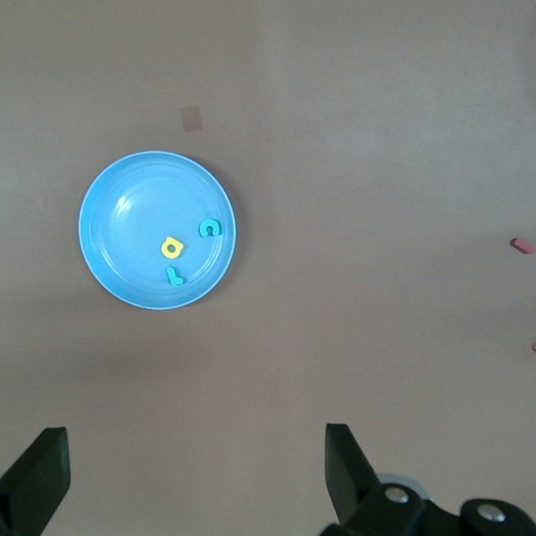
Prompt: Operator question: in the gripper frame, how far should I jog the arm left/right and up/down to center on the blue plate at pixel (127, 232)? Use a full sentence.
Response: The in-plane displacement from the gripper axis to the blue plate at pixel (127, 232) amounts to 0.119 m left and 0.077 m up.

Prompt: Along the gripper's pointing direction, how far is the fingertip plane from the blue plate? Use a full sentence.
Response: Moving straight along its axis, the tool tip reaches the level of the blue plate after 0.407 m.

